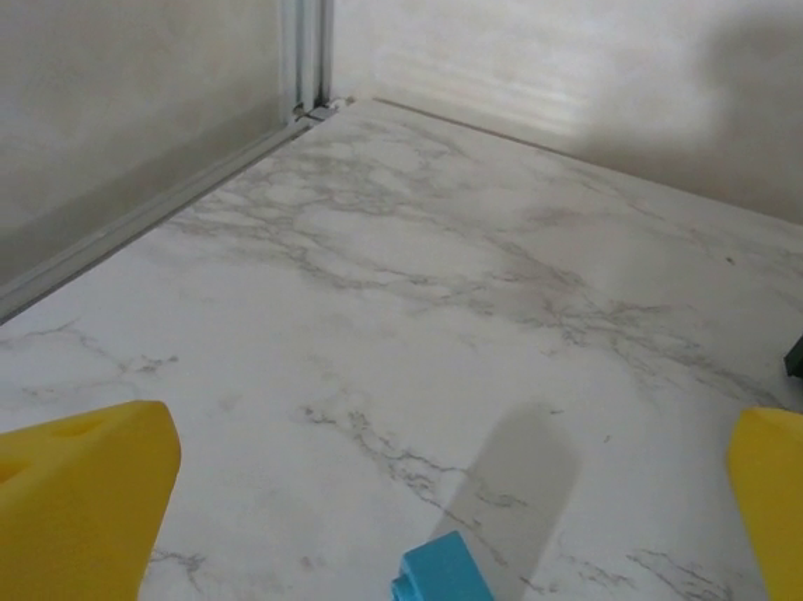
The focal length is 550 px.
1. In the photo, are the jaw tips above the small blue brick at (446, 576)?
yes
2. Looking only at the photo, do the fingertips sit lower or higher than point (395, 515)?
higher
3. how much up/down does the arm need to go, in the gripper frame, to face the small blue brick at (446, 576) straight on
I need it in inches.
down 3.3 in
